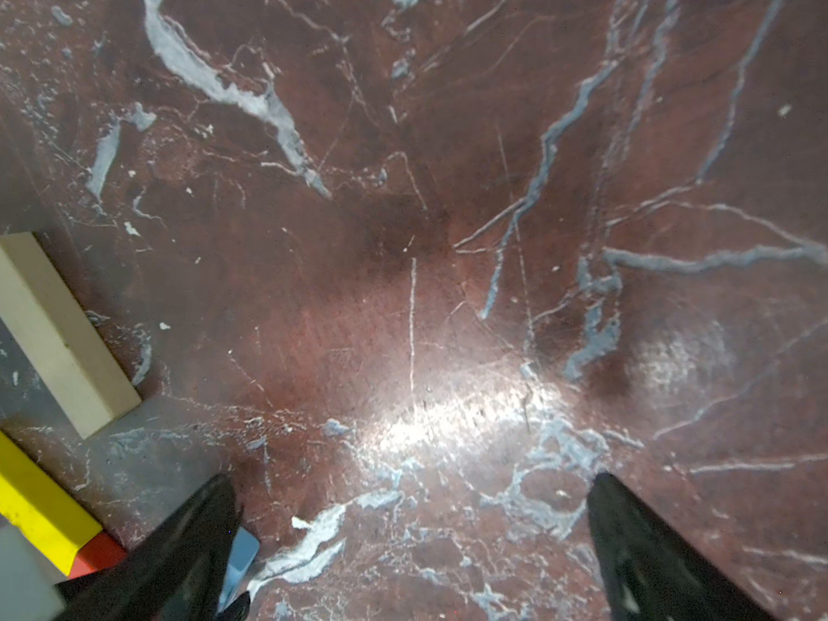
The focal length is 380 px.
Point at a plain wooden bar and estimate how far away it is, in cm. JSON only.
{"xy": [39, 310], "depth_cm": 16.8}
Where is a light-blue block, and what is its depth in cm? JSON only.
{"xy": [246, 546], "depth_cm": 18.3}
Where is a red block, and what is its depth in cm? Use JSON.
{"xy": [103, 553], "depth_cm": 21.4}
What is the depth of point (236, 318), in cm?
15.4
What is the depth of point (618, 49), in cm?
9.6
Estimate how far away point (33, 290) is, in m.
0.17
